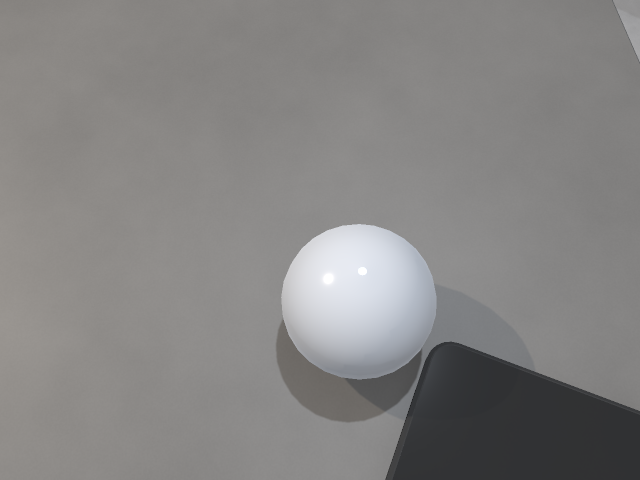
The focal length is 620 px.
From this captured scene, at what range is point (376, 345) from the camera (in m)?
0.205

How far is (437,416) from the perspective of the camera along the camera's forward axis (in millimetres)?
231

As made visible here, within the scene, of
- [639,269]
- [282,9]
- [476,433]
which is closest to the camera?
[476,433]

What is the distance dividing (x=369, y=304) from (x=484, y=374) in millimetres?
67

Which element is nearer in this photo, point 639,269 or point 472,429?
point 472,429

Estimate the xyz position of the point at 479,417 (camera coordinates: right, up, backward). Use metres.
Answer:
(0.059, -0.066, -0.231)

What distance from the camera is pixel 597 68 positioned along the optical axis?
1.023 feet

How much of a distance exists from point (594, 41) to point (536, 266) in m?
0.134

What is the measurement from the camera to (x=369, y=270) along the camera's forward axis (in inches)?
8.04

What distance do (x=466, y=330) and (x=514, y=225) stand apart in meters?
0.054

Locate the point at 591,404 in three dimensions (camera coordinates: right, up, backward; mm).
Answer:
(101, -61, -233)

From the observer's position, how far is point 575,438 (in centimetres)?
22.7

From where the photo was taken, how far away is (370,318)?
0.661 feet

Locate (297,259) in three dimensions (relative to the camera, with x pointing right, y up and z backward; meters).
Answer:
(-0.008, -0.007, -0.221)

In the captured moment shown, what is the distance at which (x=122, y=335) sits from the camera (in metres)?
0.254

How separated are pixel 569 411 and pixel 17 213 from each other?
24.5 centimetres

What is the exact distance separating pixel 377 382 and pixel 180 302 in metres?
0.088

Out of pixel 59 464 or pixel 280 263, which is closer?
pixel 59 464

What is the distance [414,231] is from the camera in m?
0.274

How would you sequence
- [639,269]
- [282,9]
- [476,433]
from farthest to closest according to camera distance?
[282,9] > [639,269] > [476,433]

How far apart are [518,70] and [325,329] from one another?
0.604ft

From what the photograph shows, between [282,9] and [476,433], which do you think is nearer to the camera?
[476,433]

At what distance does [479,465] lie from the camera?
0.734 feet
